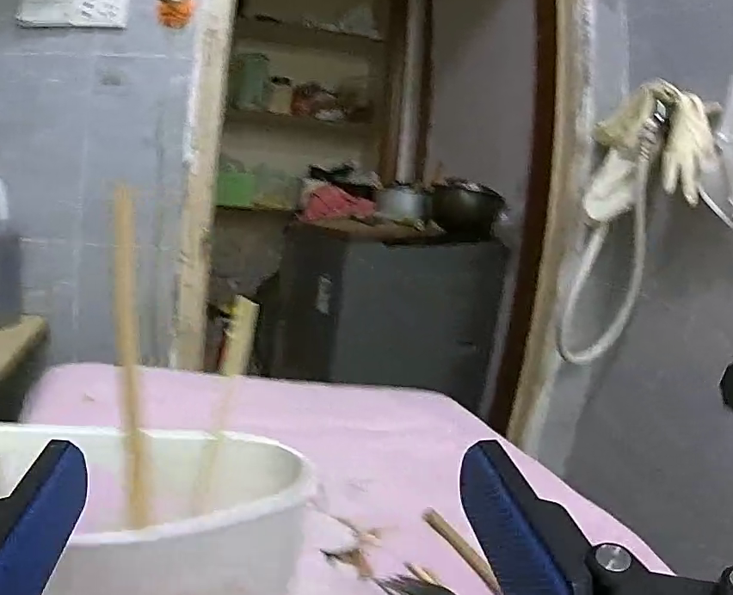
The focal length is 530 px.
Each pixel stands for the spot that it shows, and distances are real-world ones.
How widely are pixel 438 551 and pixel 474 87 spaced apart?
157.9 centimetres

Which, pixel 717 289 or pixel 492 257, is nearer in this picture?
pixel 717 289

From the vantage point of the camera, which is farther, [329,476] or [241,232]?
[241,232]

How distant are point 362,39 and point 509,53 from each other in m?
0.829

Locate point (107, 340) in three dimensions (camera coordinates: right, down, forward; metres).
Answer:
(-0.404, 0.067, 0.756)

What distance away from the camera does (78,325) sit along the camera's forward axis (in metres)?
0.734

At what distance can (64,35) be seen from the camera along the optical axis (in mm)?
632

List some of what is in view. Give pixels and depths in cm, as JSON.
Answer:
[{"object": "white holder", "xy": [128, 585], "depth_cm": 13.1}]

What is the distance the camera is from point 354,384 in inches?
51.69

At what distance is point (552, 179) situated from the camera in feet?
3.372

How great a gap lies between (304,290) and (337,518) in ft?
3.730

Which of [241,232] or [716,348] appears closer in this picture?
[716,348]

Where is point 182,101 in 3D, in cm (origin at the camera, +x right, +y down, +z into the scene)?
(-26.8, -30.1, 72.7)

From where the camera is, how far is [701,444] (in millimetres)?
768

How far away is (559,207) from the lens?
101.5 centimetres

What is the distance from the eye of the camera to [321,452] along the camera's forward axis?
447 millimetres

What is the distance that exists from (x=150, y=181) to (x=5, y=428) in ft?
2.069

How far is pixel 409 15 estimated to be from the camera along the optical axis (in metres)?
1.982
